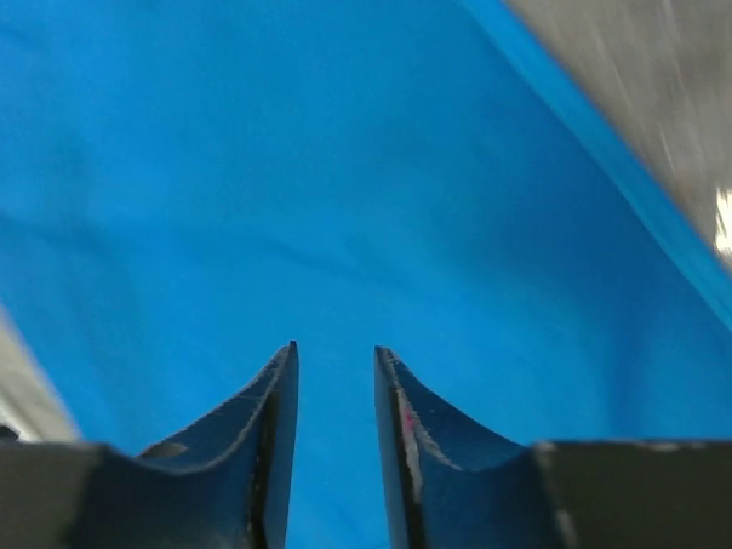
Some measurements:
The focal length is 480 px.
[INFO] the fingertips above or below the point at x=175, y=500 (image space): above
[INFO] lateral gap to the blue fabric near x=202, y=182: left 67 millimeters
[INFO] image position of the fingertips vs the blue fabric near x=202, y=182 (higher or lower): lower
